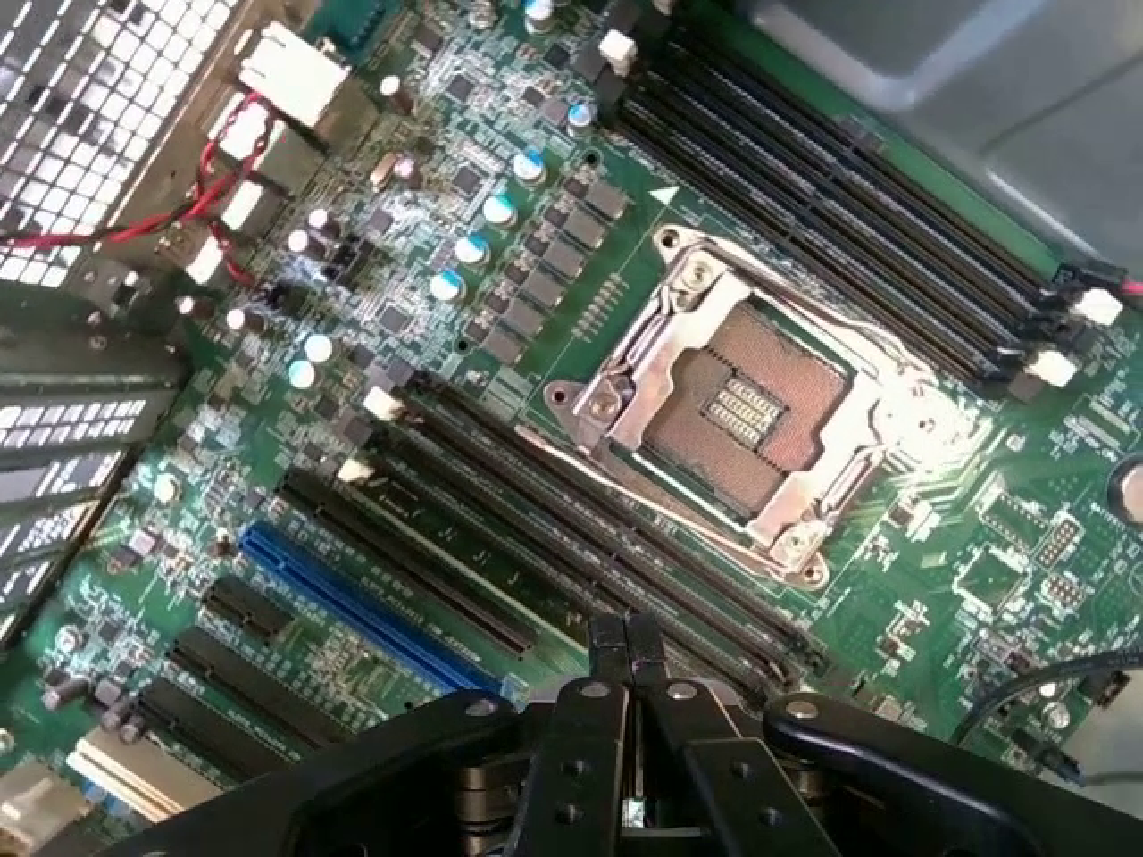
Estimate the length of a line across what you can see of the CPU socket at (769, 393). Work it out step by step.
Real size ≈ 7.4 cm
Edge pixels: (682, 516), (831, 307)
Apparent size = sqrt((831 - 682)^2 + (516 - 307)^2) = 257 px
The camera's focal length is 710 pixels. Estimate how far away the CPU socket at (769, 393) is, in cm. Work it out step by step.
Distance from the camera = focal length * real size / apparent size = 710 * 7.4 / 257 = 20.4 cm
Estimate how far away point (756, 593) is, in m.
0.21
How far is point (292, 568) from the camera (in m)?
0.21
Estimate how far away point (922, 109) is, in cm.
19.0
